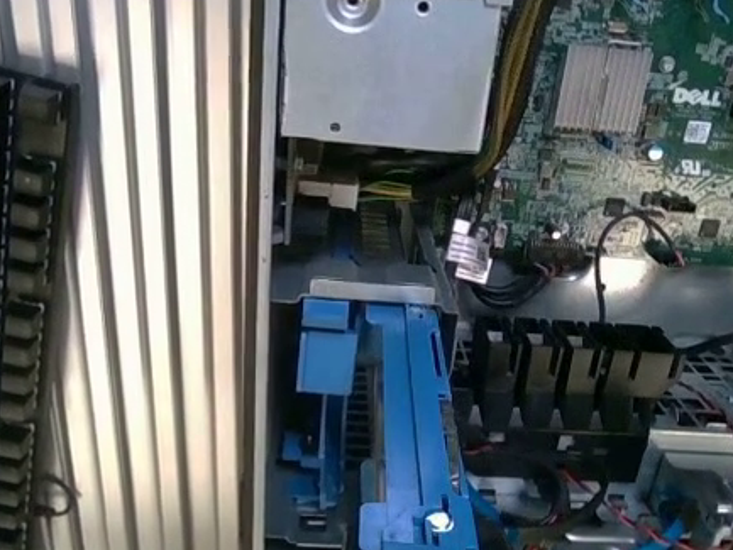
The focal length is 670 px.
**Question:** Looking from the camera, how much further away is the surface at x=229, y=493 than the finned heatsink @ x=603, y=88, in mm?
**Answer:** 131 mm.

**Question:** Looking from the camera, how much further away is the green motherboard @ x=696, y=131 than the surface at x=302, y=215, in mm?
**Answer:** 109 mm.

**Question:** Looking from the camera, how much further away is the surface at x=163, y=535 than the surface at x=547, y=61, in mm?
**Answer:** 147 mm.

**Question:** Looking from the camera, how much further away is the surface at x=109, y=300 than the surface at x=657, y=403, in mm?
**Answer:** 55 mm.

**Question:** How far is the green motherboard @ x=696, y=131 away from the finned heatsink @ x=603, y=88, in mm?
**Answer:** 60 mm.

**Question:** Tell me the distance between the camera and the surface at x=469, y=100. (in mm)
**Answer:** 200 mm.

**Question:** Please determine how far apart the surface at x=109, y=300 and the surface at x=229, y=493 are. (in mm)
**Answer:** 161 mm.

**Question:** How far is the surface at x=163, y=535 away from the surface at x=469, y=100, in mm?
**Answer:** 410 mm.

